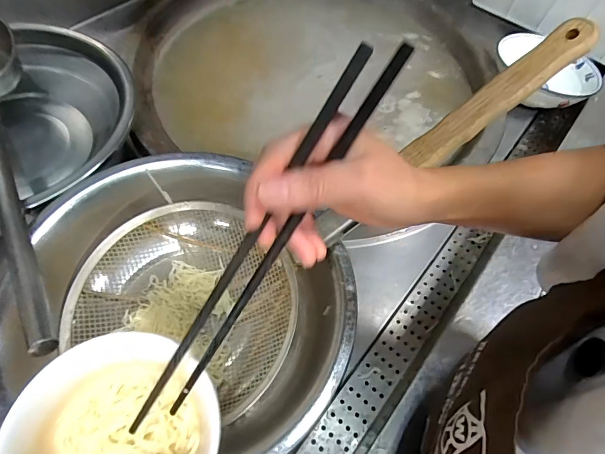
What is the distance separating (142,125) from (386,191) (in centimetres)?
54.2

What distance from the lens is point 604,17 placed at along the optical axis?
77.1cm

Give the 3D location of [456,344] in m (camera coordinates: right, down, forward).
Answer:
(0.192, 0.147, 0.494)

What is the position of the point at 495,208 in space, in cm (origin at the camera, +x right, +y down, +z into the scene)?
(13.1, -1.3, 26.8)

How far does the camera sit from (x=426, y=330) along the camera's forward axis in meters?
0.57

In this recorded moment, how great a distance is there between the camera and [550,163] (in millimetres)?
282

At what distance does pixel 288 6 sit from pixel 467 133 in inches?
25.79

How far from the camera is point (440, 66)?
2.731 ft

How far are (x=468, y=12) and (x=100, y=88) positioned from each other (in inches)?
31.64

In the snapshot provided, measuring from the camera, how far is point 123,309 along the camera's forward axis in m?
0.52

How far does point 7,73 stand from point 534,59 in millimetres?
731

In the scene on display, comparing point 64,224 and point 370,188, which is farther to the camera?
point 64,224

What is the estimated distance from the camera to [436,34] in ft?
3.03

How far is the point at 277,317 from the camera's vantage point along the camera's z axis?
0.48 meters

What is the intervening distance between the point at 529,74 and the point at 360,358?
1.283 feet

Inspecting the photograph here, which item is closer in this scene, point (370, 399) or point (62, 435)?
point (62, 435)

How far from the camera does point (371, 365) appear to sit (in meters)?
0.54

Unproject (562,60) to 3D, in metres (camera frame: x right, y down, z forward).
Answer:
(0.243, -0.156, 0.370)

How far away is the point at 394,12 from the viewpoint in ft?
3.00

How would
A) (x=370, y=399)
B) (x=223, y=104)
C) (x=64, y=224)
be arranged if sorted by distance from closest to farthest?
(x=64, y=224) → (x=370, y=399) → (x=223, y=104)

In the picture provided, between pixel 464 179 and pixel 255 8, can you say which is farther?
pixel 255 8

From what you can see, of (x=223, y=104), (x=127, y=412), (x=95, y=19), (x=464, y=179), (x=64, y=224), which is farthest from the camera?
(x=95, y=19)

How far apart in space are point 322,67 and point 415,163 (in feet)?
1.58
